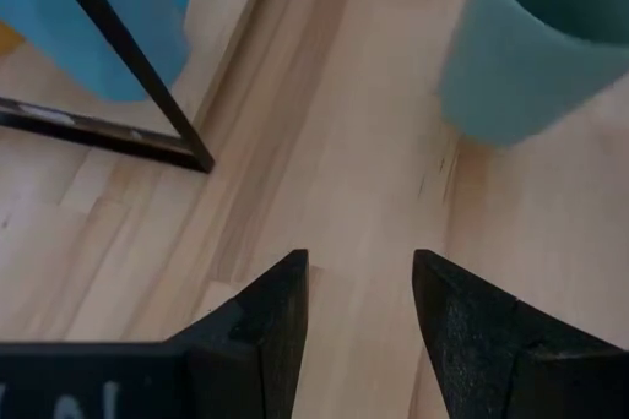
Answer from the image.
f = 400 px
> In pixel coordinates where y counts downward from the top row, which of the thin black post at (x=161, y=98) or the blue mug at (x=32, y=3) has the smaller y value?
the blue mug
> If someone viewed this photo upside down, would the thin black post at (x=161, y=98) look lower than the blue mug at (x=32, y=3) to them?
no
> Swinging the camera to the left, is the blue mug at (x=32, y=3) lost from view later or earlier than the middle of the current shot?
later
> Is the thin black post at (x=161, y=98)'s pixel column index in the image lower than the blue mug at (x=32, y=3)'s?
no
